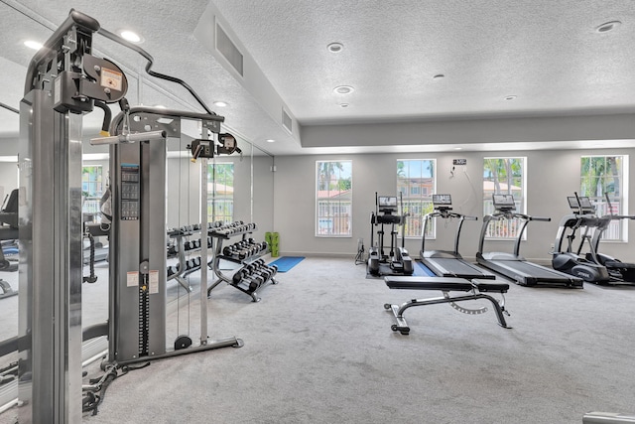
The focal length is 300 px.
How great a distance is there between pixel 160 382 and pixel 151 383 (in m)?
0.05

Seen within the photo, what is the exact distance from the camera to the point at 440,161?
7.00m

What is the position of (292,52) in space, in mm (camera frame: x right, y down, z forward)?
(-284, -1795, 3387)

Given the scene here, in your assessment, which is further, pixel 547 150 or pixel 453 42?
pixel 547 150

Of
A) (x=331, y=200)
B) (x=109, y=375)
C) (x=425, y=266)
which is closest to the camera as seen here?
(x=109, y=375)

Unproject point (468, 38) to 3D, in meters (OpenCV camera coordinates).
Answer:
(1.56, -1.78, 3.10)

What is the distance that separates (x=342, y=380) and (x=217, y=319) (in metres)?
1.69

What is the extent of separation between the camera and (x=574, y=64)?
3643mm

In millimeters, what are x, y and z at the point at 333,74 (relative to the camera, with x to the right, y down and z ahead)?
(216, -1807, 3977)

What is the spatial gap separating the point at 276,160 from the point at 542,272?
19.3 ft

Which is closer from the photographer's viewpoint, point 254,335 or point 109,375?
point 109,375

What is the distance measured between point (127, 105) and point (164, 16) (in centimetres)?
110

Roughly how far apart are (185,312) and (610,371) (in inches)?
152

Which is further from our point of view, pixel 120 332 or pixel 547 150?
pixel 547 150

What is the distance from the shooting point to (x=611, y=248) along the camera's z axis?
6.52m

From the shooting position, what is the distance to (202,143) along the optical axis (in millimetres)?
2357

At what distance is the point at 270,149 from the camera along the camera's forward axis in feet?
22.2

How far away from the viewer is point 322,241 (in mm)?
7445

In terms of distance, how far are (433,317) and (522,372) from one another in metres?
1.14

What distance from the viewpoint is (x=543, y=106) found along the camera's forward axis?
17.2 feet

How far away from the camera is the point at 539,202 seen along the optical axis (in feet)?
21.9

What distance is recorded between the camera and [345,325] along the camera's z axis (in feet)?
10.0

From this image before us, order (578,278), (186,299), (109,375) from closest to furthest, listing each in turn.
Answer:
(109,375)
(186,299)
(578,278)
